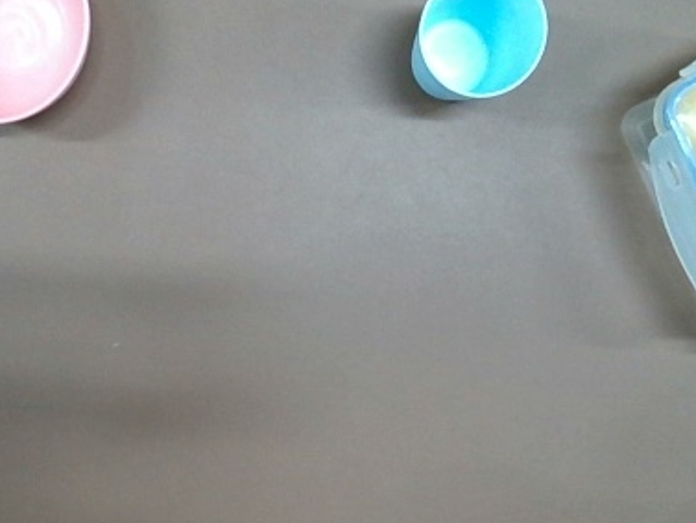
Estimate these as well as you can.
Range to the surface at <440, 429>?
A. 27 cm B. 56 cm
B
Camera distance of the surface at <357, 213>?
A. 54 cm B. 36 cm C. 83 cm
A
distance camera the surface at <130, 87>
A. 109 cm B. 52 cm
B
From this vantage point, how far off is the surface at <34, 69>?
A. 29 cm B. 50 cm
B
How far is the surface at <132, 261> from where the picture was taken?
A. 108 cm B. 53 cm
B
From where this photo was taken, how far away is the surface at <45, 246>?
A. 52 cm B. 113 cm
A
distance from camera to the surface at <318, 459>?
A. 119 cm B. 55 cm
B
